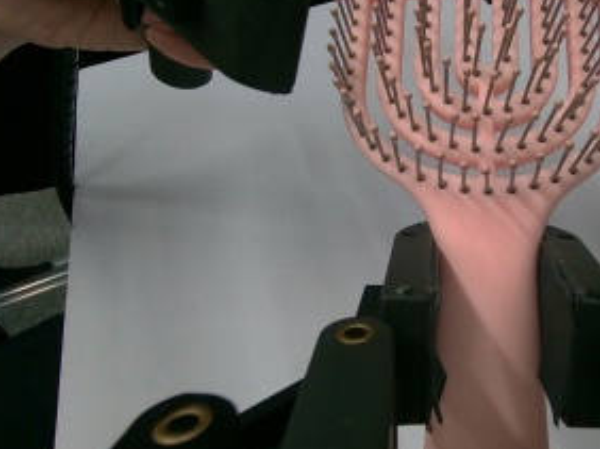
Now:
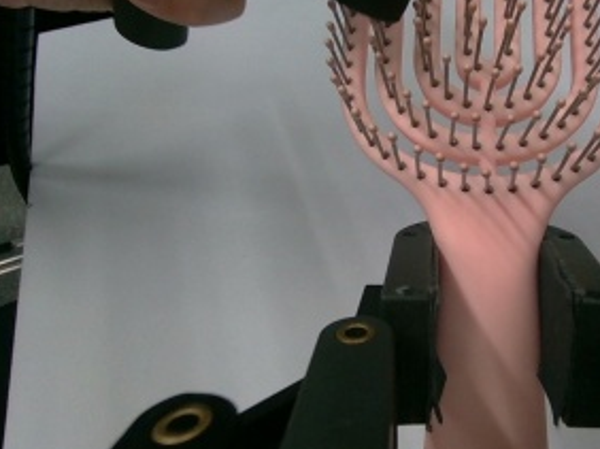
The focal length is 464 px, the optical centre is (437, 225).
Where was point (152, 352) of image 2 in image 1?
[182, 354]
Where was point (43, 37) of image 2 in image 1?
[83, 71]
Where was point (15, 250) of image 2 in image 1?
[56, 268]
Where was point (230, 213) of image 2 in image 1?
[251, 228]
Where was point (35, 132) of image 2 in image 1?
[77, 159]
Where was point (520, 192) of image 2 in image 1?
moved
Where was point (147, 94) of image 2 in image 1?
[176, 120]
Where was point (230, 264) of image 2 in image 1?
[251, 275]
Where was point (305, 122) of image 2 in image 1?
[319, 142]
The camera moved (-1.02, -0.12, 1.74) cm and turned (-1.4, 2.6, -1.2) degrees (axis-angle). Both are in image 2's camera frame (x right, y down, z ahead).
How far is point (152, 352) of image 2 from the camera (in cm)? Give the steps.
In image 1: (182, 354)
Lens distortion: small
Without the rotation = (182, 354) rotated by (1.4, -2.6, 1.2) degrees = (153, 339)
Disparity in y = 339 - 352 = -13 px
Pixels from centre = 339 - 225 = 114 px
Depth = (focal length * move down - pixels from centre * move ahead) / disparity = (464 * (-0.12) - 114 * 1.74) / (-13) = (-55.68 - 198.36) / (-13) = -254.04 / (-13) = 19.5 cm
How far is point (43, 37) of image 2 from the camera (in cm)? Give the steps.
In image 1: (83, 71)
Lens distortion: small
Without the rotation = (83, 71) rotated by (1.4, -2.6, 1.2) degrees = (49, 44)
Disparity in y = 44 - 37 = 7 px, too small to triangulate
Estimated depth ≈ 36.9 cm
